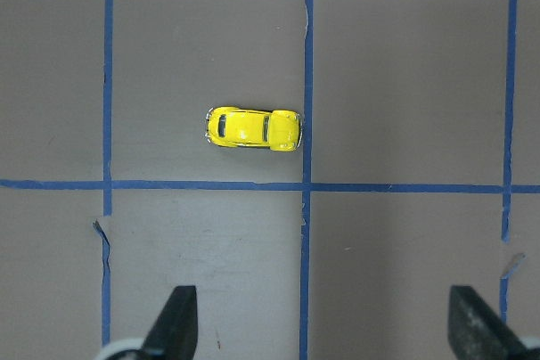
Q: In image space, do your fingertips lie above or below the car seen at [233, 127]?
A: The fingertips appear below the car seen at [233, 127] in the shot.
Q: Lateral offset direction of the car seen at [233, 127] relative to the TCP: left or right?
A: Left, no doubt.
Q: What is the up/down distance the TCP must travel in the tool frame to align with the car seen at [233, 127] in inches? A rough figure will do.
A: That's 2 inches up, gripper frame.
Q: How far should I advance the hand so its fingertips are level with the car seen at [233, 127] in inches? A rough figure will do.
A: Around 12 inches to go.
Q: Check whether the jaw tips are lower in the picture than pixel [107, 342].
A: No.
